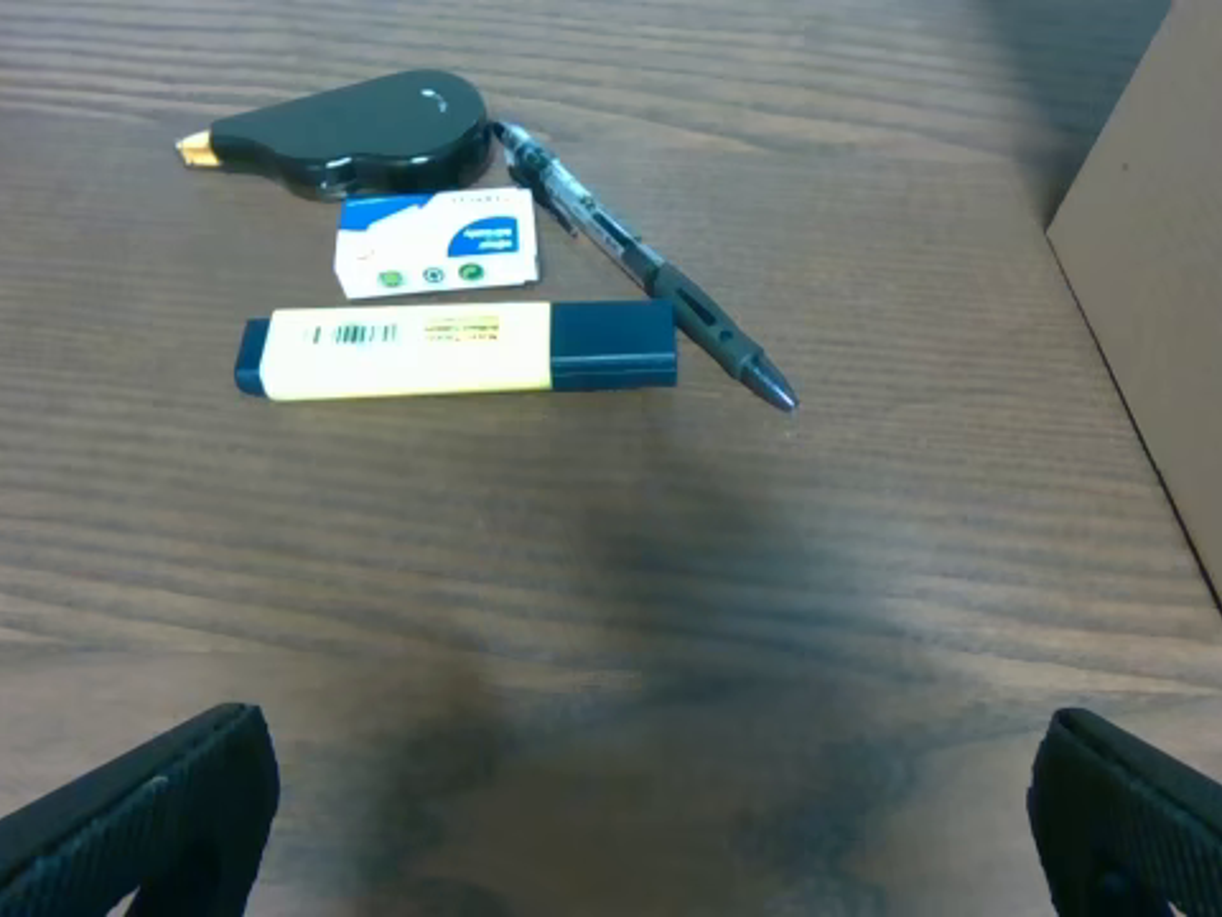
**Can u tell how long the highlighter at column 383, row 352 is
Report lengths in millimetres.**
close to 113mm

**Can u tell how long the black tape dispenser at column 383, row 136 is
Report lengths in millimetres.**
close to 100mm

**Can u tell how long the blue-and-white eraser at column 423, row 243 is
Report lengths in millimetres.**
close to 56mm

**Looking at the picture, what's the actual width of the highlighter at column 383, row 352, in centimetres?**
2.5cm or so.

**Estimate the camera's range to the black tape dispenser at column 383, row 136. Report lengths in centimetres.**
It's roughly 25.3cm from the lens.

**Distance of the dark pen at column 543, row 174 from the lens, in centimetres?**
About 25.9cm.

